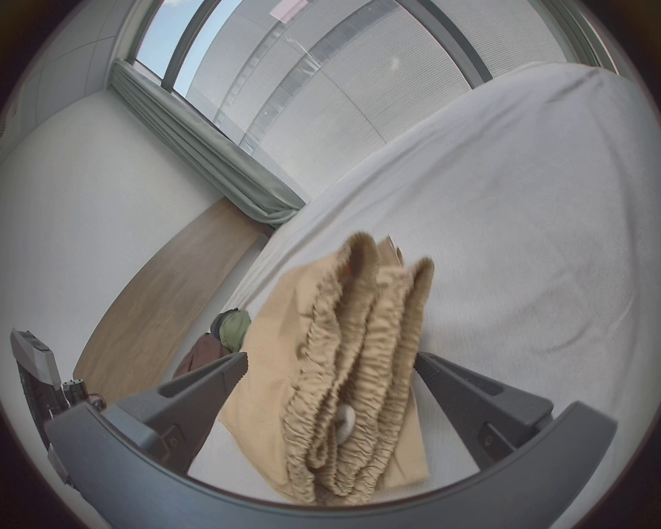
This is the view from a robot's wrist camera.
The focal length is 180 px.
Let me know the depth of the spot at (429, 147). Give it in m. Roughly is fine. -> ~0.33 m
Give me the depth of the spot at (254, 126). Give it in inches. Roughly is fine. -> ~37 in
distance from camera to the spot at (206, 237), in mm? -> ~954 mm
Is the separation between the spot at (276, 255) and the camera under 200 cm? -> yes
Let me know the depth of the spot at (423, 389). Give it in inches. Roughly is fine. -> ~4 in
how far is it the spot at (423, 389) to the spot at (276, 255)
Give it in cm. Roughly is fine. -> ~68 cm
